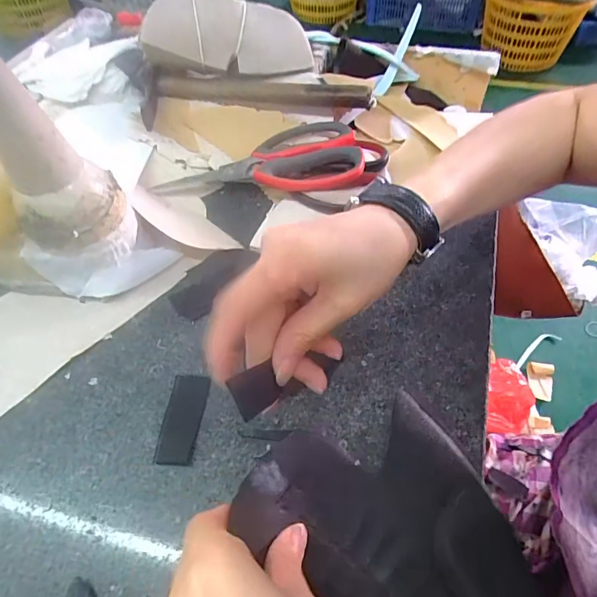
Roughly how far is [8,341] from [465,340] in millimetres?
332

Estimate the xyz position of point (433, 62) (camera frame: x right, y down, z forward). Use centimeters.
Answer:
(15.5, -27.2, 49.7)

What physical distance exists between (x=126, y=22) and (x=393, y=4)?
2.030 metres

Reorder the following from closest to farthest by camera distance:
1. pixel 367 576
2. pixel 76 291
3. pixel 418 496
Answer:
pixel 367 576, pixel 418 496, pixel 76 291

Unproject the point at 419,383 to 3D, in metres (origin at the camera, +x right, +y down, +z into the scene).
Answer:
(0.082, 0.057, 0.292)

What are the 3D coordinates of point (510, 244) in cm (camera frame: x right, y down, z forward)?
(24.5, -6.2, 49.9)

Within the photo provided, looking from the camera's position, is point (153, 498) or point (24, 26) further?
point (24, 26)

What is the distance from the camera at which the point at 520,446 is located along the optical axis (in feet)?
1.279

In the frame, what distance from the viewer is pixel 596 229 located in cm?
48.0

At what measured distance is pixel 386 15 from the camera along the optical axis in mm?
2183

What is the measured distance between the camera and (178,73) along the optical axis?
0.433 metres

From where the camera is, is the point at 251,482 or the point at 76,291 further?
the point at 76,291

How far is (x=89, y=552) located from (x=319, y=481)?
13.1 centimetres

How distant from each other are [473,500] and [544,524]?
14.4 cm

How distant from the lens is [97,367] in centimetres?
30.3

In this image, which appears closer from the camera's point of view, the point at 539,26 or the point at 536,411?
the point at 536,411

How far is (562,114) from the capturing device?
298 millimetres

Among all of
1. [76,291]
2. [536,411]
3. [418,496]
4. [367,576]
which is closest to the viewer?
[367,576]

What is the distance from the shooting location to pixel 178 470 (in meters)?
0.262

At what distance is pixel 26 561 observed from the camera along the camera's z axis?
0.767 ft

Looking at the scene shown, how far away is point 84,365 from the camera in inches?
11.98

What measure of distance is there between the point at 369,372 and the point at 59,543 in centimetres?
20.9

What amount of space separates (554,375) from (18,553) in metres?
1.133
